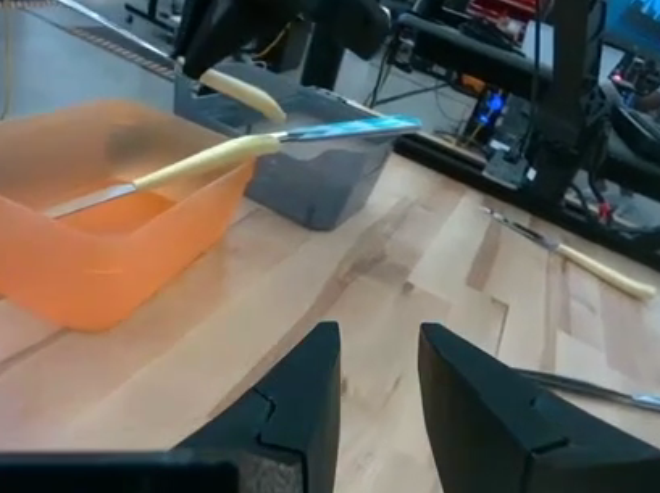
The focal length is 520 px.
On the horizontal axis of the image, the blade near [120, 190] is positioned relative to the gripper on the left.
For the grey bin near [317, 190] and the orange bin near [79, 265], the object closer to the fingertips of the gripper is the orange bin.
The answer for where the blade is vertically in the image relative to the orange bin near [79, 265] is up.
